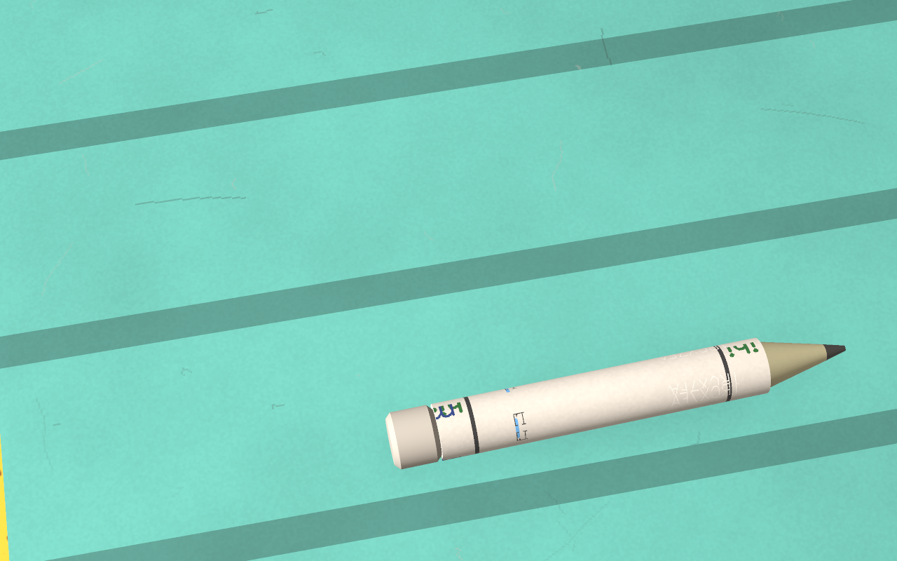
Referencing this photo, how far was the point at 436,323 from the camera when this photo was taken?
30.9cm

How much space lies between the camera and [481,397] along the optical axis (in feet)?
0.96

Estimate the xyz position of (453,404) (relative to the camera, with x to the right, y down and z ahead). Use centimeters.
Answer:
(0.1, 2.3, 29.2)

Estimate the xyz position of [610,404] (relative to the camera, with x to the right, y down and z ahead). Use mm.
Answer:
(31, 23, 292)

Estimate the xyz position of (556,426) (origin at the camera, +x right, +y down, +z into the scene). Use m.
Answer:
(0.020, 0.027, 0.292)

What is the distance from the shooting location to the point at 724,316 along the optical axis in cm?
31.1

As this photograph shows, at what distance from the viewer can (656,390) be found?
293 millimetres

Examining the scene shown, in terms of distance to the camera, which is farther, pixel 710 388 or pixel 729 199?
pixel 729 199

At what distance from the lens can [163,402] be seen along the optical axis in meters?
0.30

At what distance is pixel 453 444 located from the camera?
28.9 cm

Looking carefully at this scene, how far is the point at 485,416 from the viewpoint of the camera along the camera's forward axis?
0.951ft

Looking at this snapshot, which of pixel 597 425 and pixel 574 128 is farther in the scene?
pixel 574 128

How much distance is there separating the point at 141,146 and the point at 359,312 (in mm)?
60

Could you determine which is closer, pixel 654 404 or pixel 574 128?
pixel 654 404

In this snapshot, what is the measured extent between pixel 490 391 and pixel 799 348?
0.197 ft

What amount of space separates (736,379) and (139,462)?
11.5cm

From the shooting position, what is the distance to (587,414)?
0.29m

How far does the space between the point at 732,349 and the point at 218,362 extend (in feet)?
0.33

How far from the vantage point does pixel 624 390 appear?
11.50 inches

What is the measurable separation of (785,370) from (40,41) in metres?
0.17
